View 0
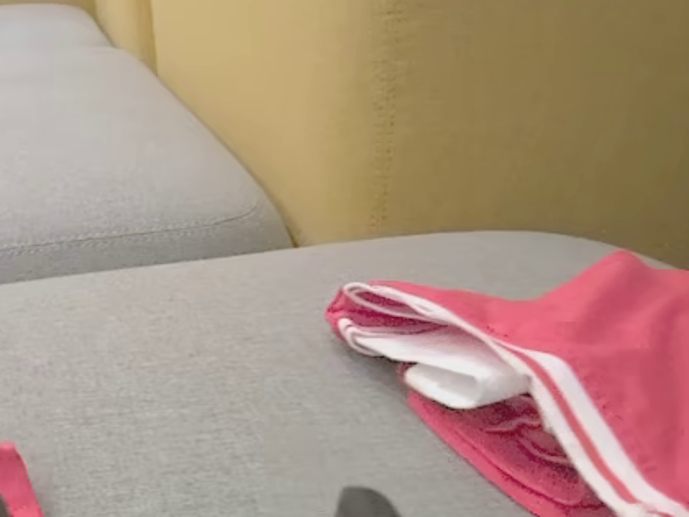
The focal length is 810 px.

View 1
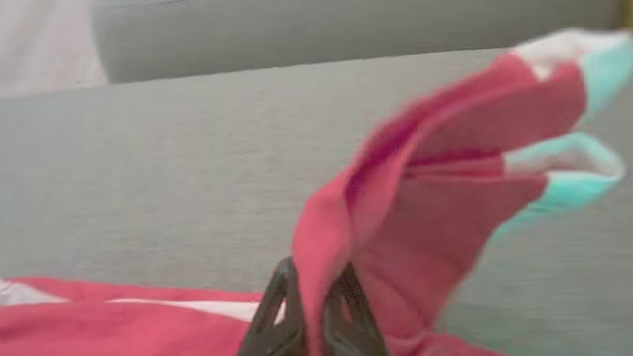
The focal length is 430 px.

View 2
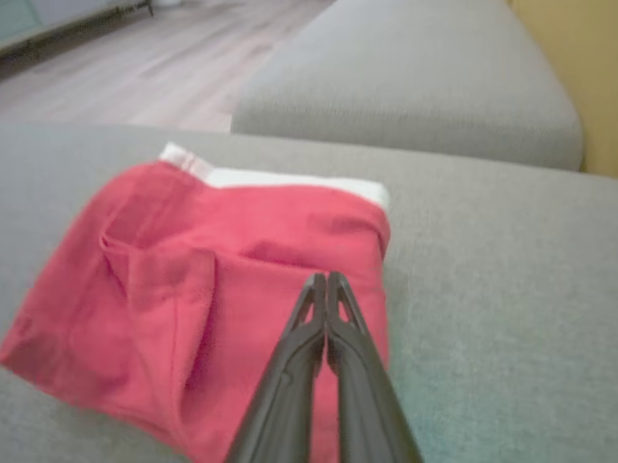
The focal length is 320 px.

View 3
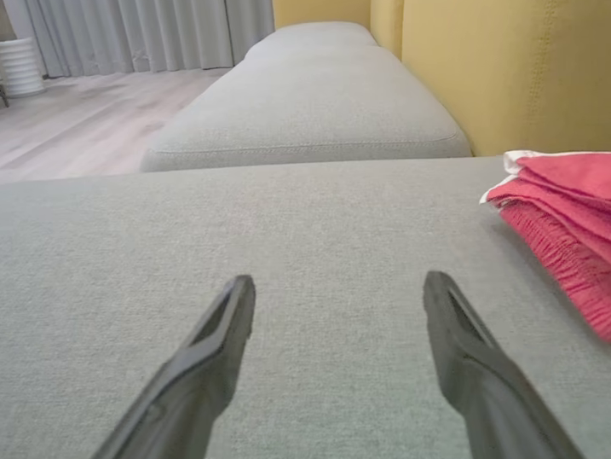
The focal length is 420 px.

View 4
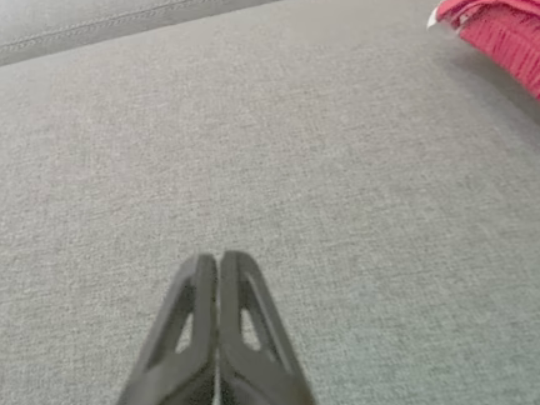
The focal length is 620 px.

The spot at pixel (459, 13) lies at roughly 29 cm from the camera.
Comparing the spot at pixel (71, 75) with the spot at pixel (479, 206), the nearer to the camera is the spot at pixel (479, 206).
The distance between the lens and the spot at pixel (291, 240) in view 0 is 76 cm.
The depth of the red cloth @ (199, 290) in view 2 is 13 cm.
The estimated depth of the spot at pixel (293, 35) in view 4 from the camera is 38 cm.
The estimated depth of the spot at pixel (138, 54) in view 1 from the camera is 49 cm.
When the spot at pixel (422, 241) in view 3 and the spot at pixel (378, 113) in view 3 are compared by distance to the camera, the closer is the spot at pixel (422, 241) in view 3.
